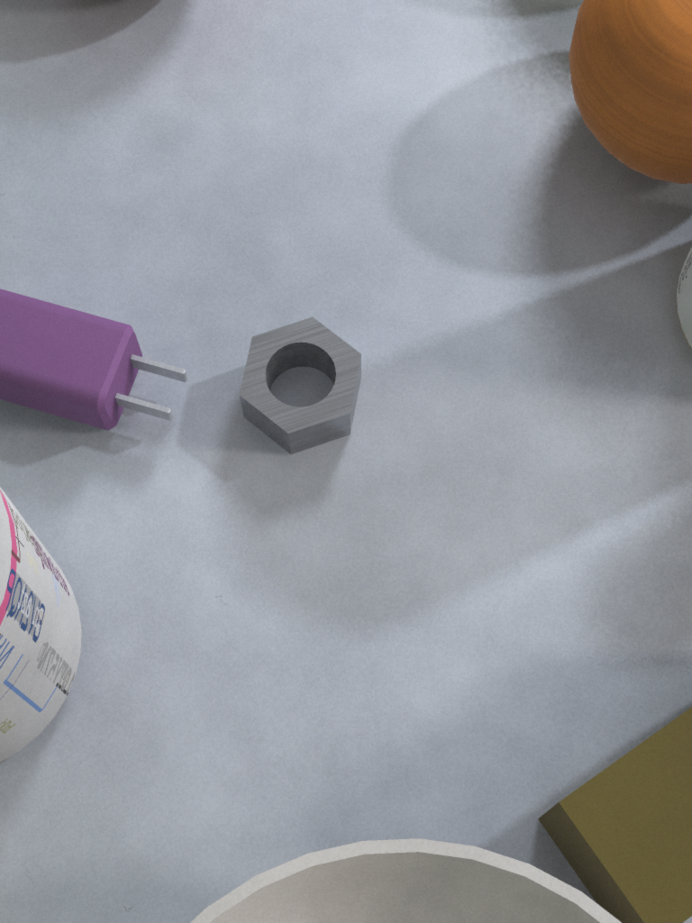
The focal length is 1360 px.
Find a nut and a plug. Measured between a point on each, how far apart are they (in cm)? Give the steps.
Nut: pixel (287, 355), depth ≈ 40.0 cm
Plug: pixel (72, 362), depth ≈ 38.5 cm
Offset in the image plane ≈ 6.0 cm
Depth offset = 40.0 - 38.5 = 1.5 cm
Distance = √(offset in the image plane² + depth offset²) = √(6.0² + 1.5²) = 6.2 cm
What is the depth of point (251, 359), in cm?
39.2
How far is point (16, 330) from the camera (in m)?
0.388
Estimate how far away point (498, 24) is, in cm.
45.2
